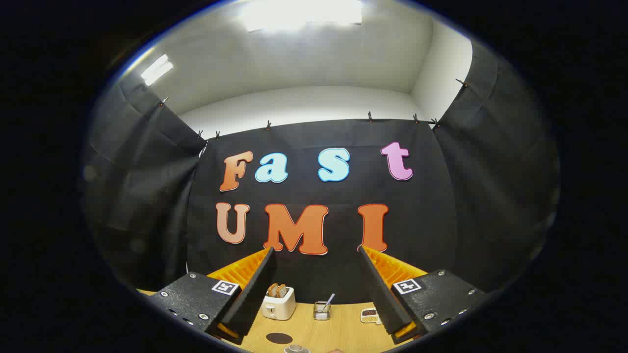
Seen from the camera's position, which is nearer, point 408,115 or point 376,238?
point 376,238

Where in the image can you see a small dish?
(370,315)

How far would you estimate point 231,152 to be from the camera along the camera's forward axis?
3.462ft

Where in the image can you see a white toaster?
(278, 303)

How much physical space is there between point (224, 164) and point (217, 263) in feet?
2.548

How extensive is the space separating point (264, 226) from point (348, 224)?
16.60 inches

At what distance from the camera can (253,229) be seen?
778 millimetres

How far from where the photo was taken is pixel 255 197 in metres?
0.852

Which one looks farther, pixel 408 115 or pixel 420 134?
pixel 408 115

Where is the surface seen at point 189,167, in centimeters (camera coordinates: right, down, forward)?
(-105.4, -14.7, 101.0)

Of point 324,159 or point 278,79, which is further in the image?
point 278,79

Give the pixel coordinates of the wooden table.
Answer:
(343, 331)

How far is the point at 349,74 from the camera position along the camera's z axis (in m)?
1.622

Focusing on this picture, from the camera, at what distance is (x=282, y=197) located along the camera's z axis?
2.704 feet

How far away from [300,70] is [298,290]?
2464 millimetres

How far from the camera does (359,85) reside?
1797 mm

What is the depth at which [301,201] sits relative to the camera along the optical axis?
2.622 feet

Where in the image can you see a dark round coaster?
[278,338]

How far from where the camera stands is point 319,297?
1.917 feet

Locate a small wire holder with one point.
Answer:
(322, 309)

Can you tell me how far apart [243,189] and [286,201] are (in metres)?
0.298

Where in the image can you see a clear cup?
(296,349)

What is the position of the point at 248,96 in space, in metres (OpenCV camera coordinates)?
(-1.020, -1.458, 1.888)
